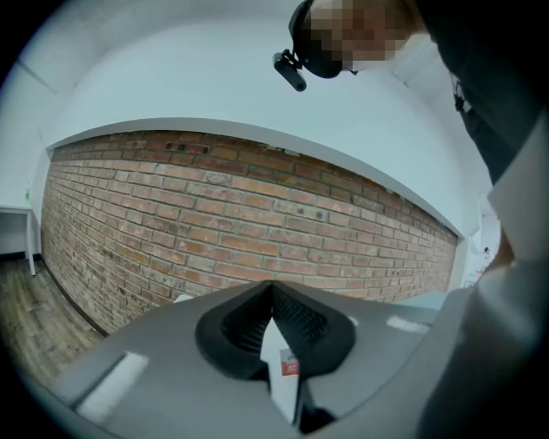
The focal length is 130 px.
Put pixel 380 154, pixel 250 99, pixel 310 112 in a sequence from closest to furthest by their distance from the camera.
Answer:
pixel 250 99 < pixel 310 112 < pixel 380 154

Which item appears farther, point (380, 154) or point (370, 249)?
point (370, 249)

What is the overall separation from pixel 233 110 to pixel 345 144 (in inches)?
15.97

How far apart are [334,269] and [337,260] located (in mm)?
42

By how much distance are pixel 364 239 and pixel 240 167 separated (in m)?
0.65

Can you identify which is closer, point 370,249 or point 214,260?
point 214,260

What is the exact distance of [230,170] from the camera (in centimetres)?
48.0

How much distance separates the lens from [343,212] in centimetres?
54.5

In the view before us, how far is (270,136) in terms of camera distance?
406mm

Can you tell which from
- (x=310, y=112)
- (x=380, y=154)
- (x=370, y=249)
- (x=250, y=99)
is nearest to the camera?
(x=250, y=99)

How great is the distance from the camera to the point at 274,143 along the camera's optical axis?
0.45 m

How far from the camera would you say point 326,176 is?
1.760ft

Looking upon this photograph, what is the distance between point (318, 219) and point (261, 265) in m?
0.29

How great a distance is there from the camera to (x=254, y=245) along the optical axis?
1.598 feet

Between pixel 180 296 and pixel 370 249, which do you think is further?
pixel 370 249

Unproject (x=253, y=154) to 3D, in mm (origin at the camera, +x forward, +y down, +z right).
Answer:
(493, -261, -85)

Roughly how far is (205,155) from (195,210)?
0.742ft

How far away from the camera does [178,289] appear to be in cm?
43.4

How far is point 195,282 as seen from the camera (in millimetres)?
448

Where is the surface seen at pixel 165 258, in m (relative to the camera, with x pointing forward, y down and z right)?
(0.431, 0.158, -0.442)

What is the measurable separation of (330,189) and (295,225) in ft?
0.73

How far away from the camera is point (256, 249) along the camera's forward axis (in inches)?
19.19

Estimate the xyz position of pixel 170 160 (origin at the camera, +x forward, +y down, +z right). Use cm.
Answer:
(44.2, -24.9, -44.0)
